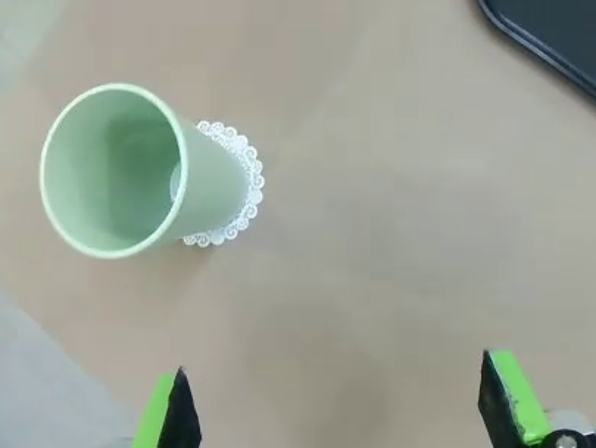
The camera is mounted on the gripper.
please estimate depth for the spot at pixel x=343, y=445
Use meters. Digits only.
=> 0.400
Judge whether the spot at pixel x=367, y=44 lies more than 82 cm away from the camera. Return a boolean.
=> false
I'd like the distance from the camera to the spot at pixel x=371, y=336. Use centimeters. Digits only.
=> 39.5
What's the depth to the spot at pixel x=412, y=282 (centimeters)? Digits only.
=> 39.0
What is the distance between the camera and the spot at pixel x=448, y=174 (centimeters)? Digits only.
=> 38.6
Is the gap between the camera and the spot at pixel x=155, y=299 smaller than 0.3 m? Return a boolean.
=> false
